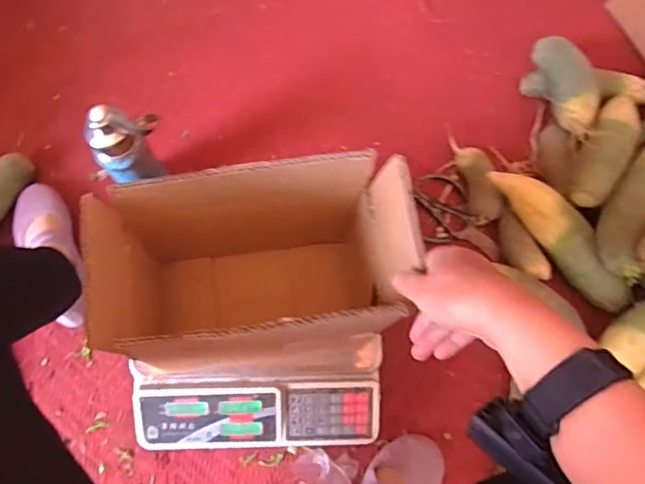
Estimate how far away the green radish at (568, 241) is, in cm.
75.3
